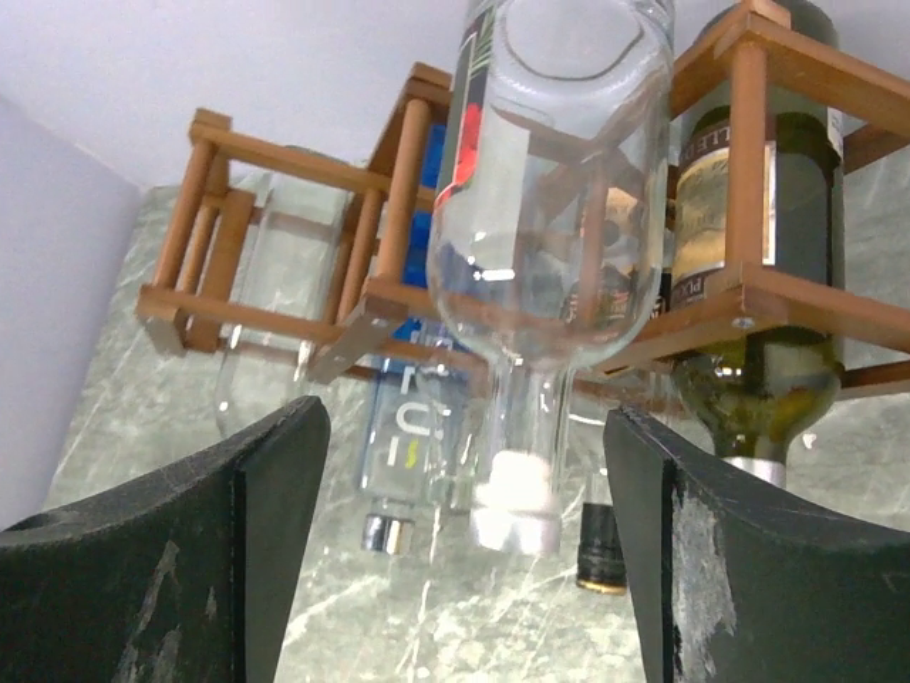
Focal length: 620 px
Operator: In an image editor, if I drag the label at (703, 184) horizontally until it overlaps the gripper, which direction, right or left, do I drag?
Robot: left
Operator: After a top-bottom mirror of this image, would the label at (703, 184) sit in the right or left half?
Robot: right
